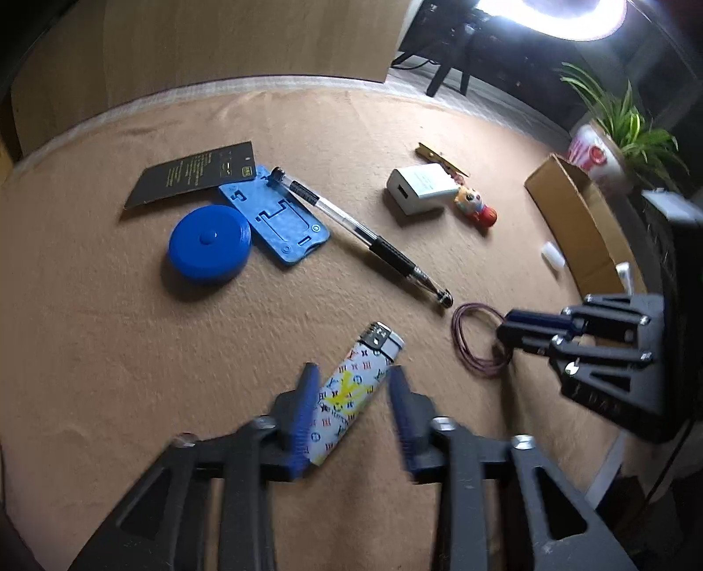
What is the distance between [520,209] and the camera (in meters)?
0.26

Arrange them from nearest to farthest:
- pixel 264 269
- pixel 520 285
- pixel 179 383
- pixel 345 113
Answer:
pixel 179 383 → pixel 264 269 → pixel 520 285 → pixel 345 113

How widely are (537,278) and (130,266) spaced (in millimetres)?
331

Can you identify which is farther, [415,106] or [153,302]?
[415,106]

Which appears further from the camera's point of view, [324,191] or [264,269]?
[324,191]

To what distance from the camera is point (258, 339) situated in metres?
0.13

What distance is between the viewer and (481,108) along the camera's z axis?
400 millimetres

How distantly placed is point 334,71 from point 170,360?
1.218 ft

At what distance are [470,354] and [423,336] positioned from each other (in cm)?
3.6

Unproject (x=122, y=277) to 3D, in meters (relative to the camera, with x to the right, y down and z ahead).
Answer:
(-0.140, -0.007, 0.122)

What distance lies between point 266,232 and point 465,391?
0.16 metres

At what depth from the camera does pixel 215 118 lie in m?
0.20

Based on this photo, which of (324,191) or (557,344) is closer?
(557,344)

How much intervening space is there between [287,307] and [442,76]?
42.2cm

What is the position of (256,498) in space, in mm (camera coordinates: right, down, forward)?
(-21, 46, 43)

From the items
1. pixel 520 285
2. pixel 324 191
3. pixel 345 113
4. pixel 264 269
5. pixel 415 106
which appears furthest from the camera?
pixel 415 106

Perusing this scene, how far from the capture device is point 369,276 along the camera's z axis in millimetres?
168

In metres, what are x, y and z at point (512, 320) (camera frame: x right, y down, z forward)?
(0.115, 0.024, 0.169)

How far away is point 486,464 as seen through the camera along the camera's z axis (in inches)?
2.33

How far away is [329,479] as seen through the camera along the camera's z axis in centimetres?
11.2

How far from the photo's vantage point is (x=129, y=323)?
0.374 feet

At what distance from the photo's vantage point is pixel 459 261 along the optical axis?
19.5 centimetres

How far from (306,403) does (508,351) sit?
15.8 centimetres
